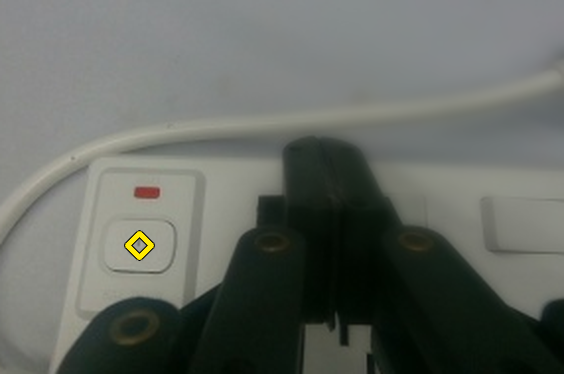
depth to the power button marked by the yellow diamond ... 11 centimetres.
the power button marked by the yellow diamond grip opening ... 2 centimetres.
